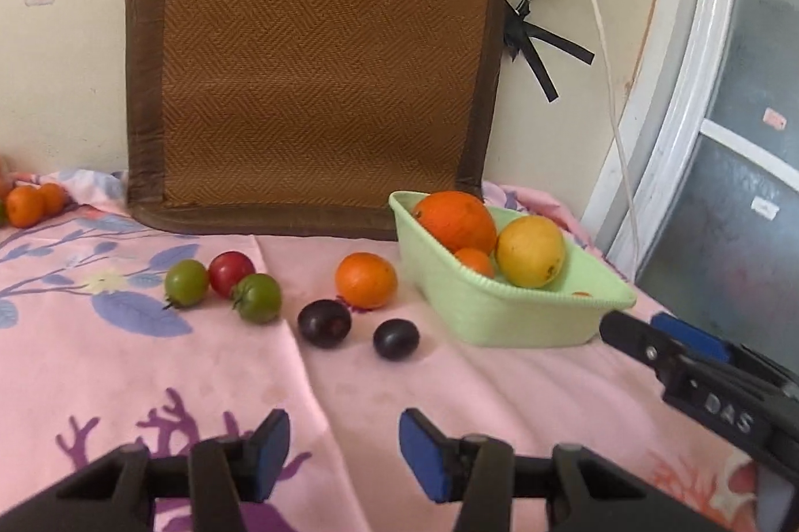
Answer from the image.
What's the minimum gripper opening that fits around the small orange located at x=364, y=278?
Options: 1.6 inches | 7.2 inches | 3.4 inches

1.6 inches

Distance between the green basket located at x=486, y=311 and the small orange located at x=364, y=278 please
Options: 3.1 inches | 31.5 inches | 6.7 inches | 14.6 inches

3.1 inches

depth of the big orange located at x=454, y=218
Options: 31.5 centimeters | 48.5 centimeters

31.5 centimeters

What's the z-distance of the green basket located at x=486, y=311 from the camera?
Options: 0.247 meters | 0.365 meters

0.247 meters

